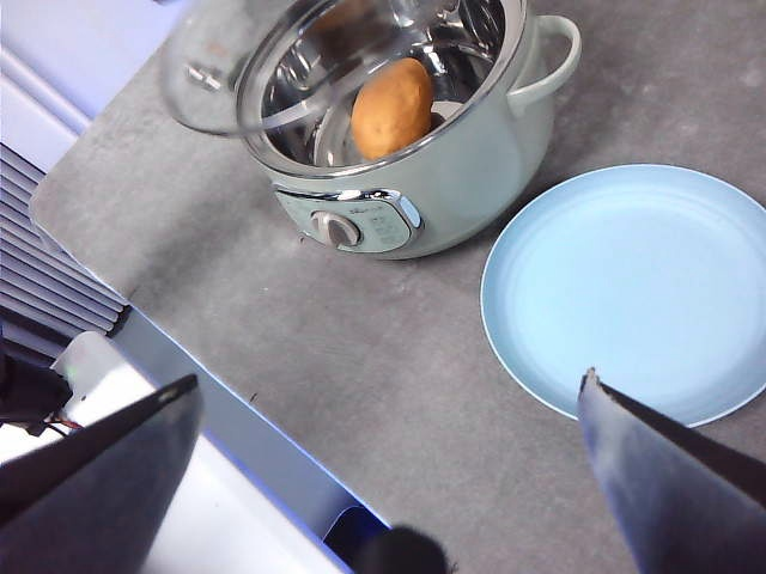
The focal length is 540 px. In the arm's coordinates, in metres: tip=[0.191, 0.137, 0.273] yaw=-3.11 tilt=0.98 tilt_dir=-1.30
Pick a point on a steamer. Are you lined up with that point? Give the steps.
Steamer: pixel (467, 162)
Where the gripper would land if lowered straight down: (522, 536)
Gap right in the image ~ 0.004 m
Gap up in the image ~ 0.222 m
Image right, in the arm's axes = (cos(yaw), sin(yaw)) = (cos(-3.11), sin(-3.11)) = (-1.000, -0.032)
Image up, in the arm's axes = (-sin(yaw), cos(yaw)) = (0.032, -1.000)
Move = gap right * image right + gap up * image up = 0.004 * (-1.000, -0.032) + 0.222 * (0.032, -1.000) = (0.003, -0.222) m
New position = tip + move = (0.191, 0.137) + (0.003, -0.222) = (0.194, -0.085) m
Length of the move = sqrt(0.003**2 + (-0.222)**2) = 0.222 m
Lined up (within 0.02 m)? 0.222 >= 0.02, so no
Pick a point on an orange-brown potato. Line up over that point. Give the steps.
Orange-brown potato: pixel (391, 108)
Where the gripper would land if lowered straight down: (522, 536)
Gap right in the image ~ -0.051 m
Gap up in the image ~ 0.296 m
Image right, in the arm's axes = (cos(yaw), sin(yaw)) = (cos(-3.11), sin(-3.11)) = (-1.000, -0.032)
Image up, in the arm's axes = (-sin(yaw), cos(yaw)) = (0.032, -1.000)
Move = gap right * image right + gap up * image up = -0.051 * (-1.000, -0.032) + 0.296 * (0.032, -1.000) = (0.060, -0.294) m
New position = tip + move = (0.191, 0.137) + (0.060, -0.294) = (0.251, -0.157) m
Length of the move = sqrt(0.060**2 + (-0.294)**2) = 0.300 m
Lined up before moving (within 0.02 m)? 0.300 >= 0.02, so no
